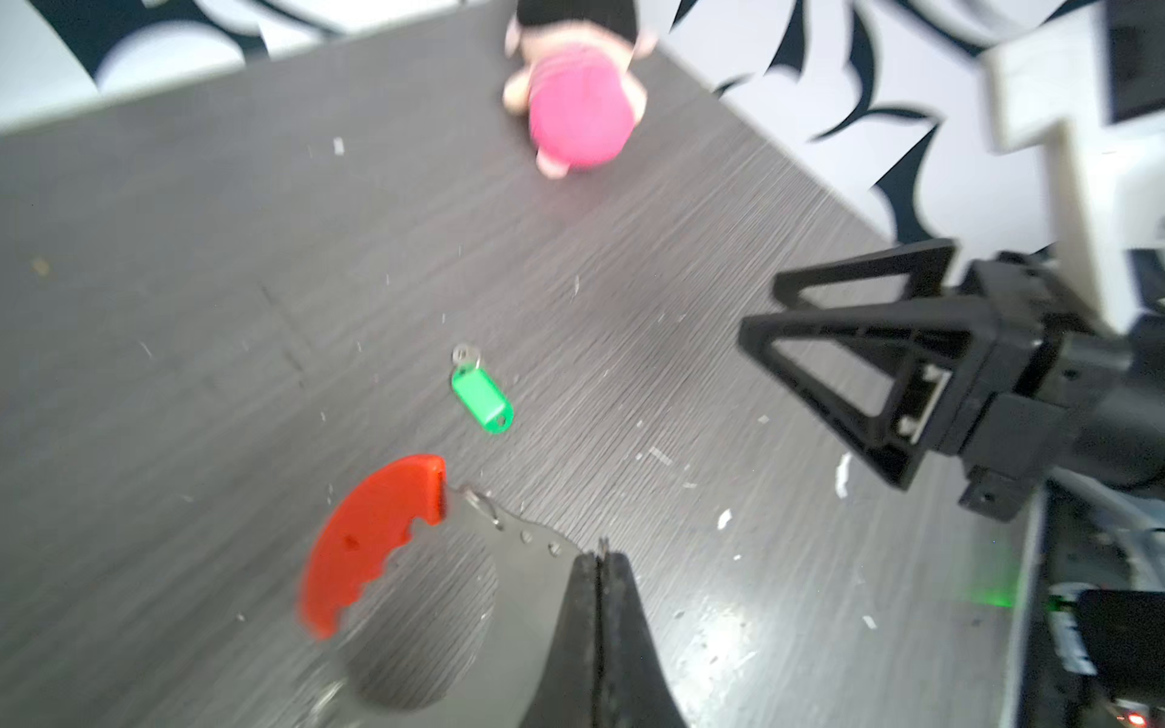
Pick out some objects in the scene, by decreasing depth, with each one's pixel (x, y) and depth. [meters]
pink plush doll: [582, 99], 0.324 m
green key tag: [486, 402], 0.262 m

